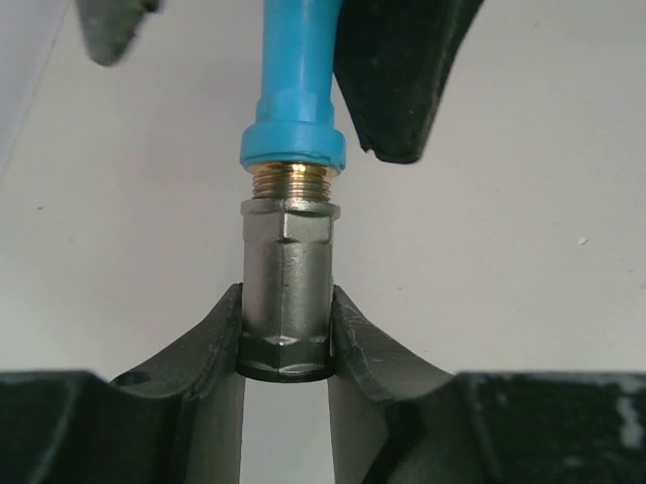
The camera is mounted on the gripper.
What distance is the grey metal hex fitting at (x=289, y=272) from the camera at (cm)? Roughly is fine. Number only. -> 11
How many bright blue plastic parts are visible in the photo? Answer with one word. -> One
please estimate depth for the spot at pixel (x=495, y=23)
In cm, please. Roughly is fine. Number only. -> 32
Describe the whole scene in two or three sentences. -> Two dark gripper fingers at the bottom hold a grey metal fitting with flat sides. Brass threads show between it and a bright blue plastic part above, with dark blurry shapes on either side. The background is a plain pale surface with a few small specks.
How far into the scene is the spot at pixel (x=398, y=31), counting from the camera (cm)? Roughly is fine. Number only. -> 11
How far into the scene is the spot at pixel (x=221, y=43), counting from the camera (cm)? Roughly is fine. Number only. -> 43
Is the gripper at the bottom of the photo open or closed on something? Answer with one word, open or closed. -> Closed
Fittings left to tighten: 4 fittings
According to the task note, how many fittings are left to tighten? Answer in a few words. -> 4 fittings
